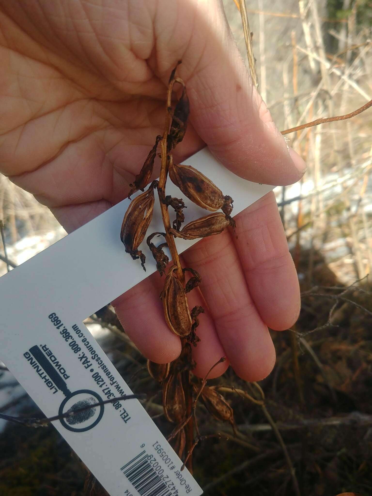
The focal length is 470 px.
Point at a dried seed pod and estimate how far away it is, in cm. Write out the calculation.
Pixel: (138, 222)
Edges: (132, 257), (152, 181)
Span in the image = √((152 - 132)² + (257 - 181)²) = 79 px
Physical span ≈ 2.7 cm
Depth = focal length × physical span / span in the image = 470 × 2.7 / 79 = 16.1 cm
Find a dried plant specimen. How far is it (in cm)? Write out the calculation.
Pixel: (174, 273)
Edges: (177, 65), (189, 467)
Span in the image = √((189 - 177)² + (467 - 65)²) = 402 px
Physical span ≈ 14.1 cm
Depth = focal length × physical span / span in the image = 470 × 14.1 / 402 = 16.5 cm
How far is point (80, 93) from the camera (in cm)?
19.0
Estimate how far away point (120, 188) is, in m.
0.201
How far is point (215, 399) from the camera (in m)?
0.176
